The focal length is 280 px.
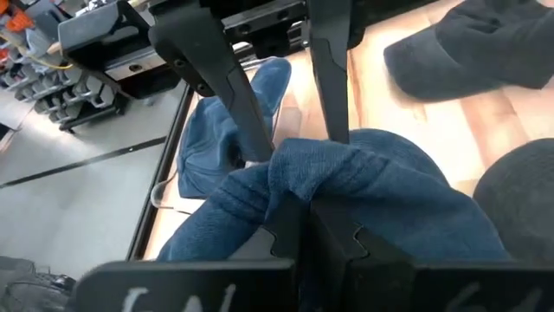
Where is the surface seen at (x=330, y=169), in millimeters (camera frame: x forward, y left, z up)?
(100, -18, -4)

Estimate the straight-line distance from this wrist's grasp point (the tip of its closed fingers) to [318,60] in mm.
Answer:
60

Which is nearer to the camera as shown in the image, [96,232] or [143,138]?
[96,232]

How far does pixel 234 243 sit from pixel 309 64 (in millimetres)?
503

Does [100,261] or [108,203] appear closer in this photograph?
[100,261]

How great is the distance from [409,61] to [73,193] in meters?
2.90

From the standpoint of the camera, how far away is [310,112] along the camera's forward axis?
0.48 m

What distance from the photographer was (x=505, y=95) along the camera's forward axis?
0.35m

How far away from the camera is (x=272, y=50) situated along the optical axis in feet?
0.55

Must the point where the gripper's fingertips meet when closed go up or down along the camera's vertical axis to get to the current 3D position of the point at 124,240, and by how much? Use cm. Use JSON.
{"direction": "down", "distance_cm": 52.0}

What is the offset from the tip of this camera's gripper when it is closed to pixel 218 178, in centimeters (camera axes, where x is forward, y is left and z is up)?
(21.5, 8.0, -0.4)

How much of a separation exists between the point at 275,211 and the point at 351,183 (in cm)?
3.2

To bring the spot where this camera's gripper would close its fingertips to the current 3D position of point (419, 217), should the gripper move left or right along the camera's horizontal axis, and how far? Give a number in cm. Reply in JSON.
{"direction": "right", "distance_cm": 4.5}

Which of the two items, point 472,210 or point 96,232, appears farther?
point 96,232

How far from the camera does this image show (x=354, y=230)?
2.86 inches

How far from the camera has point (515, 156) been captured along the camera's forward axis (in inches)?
10.85

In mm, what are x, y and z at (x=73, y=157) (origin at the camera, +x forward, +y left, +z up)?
(2840, 2110, 13)

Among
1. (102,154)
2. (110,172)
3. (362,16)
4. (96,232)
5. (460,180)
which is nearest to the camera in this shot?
(362,16)

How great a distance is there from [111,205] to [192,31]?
7.795 ft

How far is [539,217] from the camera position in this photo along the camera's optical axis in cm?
24.4

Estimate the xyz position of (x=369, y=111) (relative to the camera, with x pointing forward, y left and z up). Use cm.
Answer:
(43.2, -13.8, 7.3)

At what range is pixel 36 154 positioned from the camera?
3.25 metres

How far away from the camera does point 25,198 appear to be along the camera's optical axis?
2801 millimetres

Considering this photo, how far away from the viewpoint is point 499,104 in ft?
1.15

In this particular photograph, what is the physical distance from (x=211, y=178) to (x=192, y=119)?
0.284ft

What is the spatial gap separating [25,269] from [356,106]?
2749 millimetres

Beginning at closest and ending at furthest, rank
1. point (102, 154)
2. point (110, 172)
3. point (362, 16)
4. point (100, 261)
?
point (362, 16)
point (100, 261)
point (110, 172)
point (102, 154)
